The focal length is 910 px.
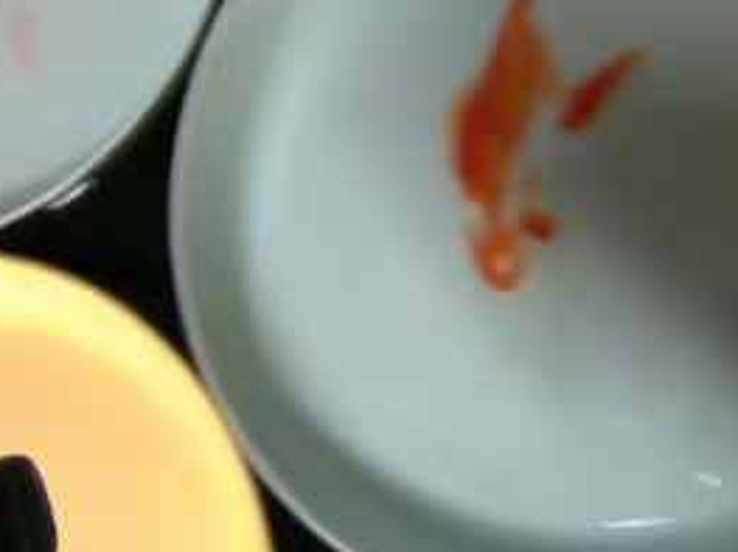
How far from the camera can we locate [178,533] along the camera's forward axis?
226mm

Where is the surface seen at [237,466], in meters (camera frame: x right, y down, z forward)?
(-0.029, 0.043, 0.217)

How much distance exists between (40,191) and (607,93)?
0.487 feet

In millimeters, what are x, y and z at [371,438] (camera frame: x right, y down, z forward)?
(2, 38, 220)

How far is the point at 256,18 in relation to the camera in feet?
0.707

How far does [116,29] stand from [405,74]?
8.2 centimetres

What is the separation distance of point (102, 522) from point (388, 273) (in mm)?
91

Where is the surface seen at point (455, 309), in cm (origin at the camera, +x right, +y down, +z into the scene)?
(2.1, 0.8, 21.7)

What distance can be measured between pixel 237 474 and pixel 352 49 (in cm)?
10.3

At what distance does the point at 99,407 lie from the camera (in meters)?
0.236

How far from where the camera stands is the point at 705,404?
19.6 centimetres

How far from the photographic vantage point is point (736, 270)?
0.195 meters

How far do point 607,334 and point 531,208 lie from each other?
0.112ft

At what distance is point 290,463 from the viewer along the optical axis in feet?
0.714

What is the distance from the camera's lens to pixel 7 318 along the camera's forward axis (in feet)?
0.798

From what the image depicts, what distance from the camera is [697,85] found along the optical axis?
19.6 cm

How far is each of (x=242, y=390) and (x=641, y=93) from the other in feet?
0.380

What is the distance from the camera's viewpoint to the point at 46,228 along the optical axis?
25.0 centimetres
